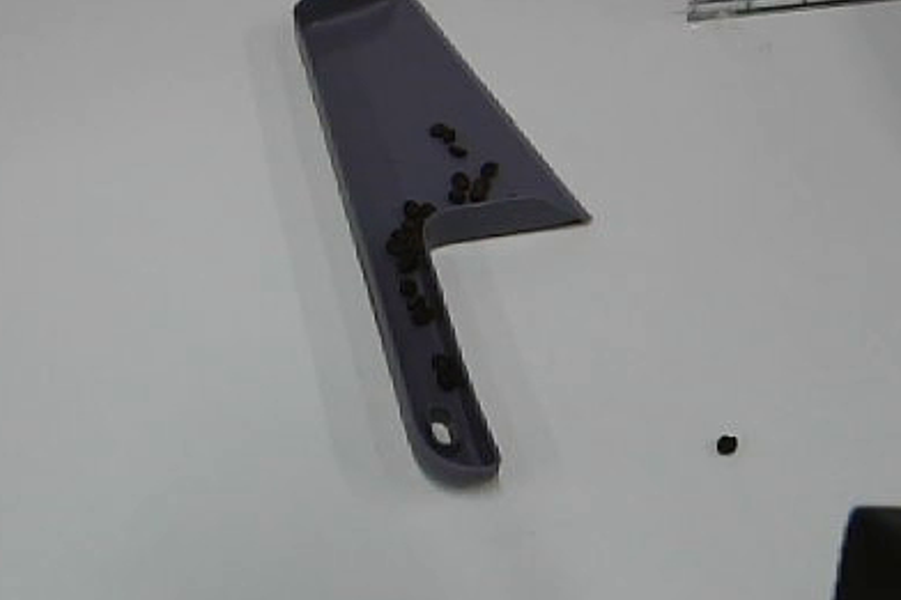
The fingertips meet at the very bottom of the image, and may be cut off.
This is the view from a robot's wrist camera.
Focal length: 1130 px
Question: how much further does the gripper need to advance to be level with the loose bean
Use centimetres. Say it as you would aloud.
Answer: Twenty-nine centimetres

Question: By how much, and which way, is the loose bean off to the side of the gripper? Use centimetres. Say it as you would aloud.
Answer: Right by thirteen centimetres

